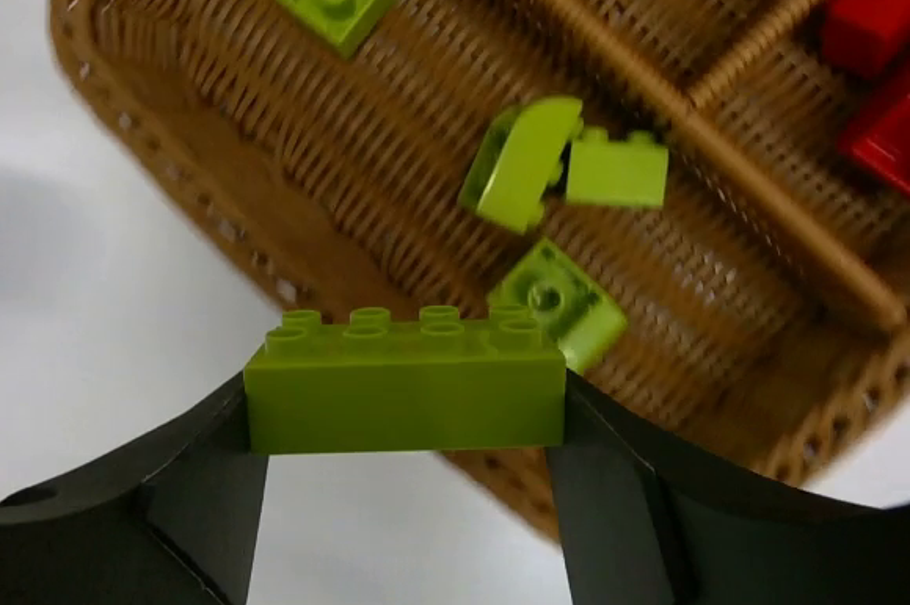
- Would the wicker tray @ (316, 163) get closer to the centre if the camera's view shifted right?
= no
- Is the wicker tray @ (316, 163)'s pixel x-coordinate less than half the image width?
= yes
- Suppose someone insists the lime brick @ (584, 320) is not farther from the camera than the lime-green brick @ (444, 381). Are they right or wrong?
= wrong
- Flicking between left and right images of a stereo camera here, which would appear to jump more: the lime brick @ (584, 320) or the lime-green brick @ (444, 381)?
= the lime-green brick
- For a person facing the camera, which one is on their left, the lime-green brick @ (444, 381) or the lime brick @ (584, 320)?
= the lime brick
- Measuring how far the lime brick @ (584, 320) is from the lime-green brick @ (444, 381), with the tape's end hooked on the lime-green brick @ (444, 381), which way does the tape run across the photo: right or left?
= right
